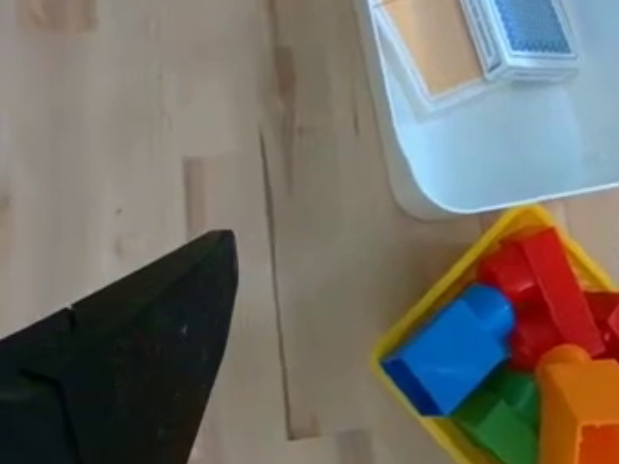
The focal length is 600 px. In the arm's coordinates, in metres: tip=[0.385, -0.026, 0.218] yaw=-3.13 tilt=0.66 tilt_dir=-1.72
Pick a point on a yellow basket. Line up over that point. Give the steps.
Yellow basket: at (436, 313)
Going straight down, the gripper lands at: (356, 313)
Offset right in the image: about 0.029 m
Offset up in the image: about -0.002 m
Image right, in the arm's axes = (cos(yaw), sin(yaw)) = (cos(-3.13), sin(-3.13)) = (-1.000, -0.012)
Image up, in the arm's axes = (-sin(yaw), cos(yaw)) = (0.012, -1.000)
Move = offset right * image right + offset up * image up = 0.029 * (-1.000, -0.012) + (-0.002) * (0.012, -1.000) = (-0.029, 0.002) m
New position = tip + move = (0.385, -0.026) + (-0.029, 0.002) = (0.356, -0.024) m
Length of the move = sqrt((-0.029)^2 + 0.002^2) = 0.029 m
Lined up before the move (within 0.02 m)? 0.029 >= 0.02, so no
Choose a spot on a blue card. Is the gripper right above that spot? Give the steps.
Blue card: at (516, 0)
Going straight down, the gripper lands at: (356, 313)
Offset right in the image: about 0.087 m
Offset up in the image: about 0.175 m
Image right, in the arm's axes = (cos(yaw), sin(yaw)) = (cos(-3.13), sin(-3.13)) = (-1.000, -0.012)
Image up, in the arm's axes = (-sin(yaw), cos(yaw)) = (0.012, -1.000)
Move = offset right * image right + offset up * image up = 0.087 * (-1.000, -0.012) + 0.175 * (0.012, -1.000) = (-0.085, -0.176) m
New position = tip + move = (0.385, -0.026) + (-0.085, -0.176) = (0.300, -0.202) m
Length of the move = sqrt((-0.085)^2 + (-0.176)^2) = 0.195 m
Lined up (within 0.02 m)? 0.195 >= 0.02, so no
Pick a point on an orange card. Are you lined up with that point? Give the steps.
Orange card: at (428, 33)
Going straight down, the gripper lands at: (356, 313)
Offset right in the image: about 0.038 m
Offset up in the image: about 0.158 m
Image right, in the arm's axes = (cos(yaw), sin(yaw)) = (cos(-3.13), sin(-3.13)) = (-1.000, -0.012)
Image up, in the arm's axes = (-sin(yaw), cos(yaw)) = (0.012, -1.000)
Move = offset right * image right + offset up * image up = 0.038 * (-1.000, -0.012) + 0.158 * (0.012, -1.000) = (-0.036, -0.158) m
New position = tip + move = (0.385, -0.026) + (-0.036, -0.158) = (0.349, -0.184) m
Length of the move = sqrt((-0.036)^2 + (-0.158)^2) = 0.162 m
Lined up (within 0.02 m)? 0.162 >= 0.02, so no
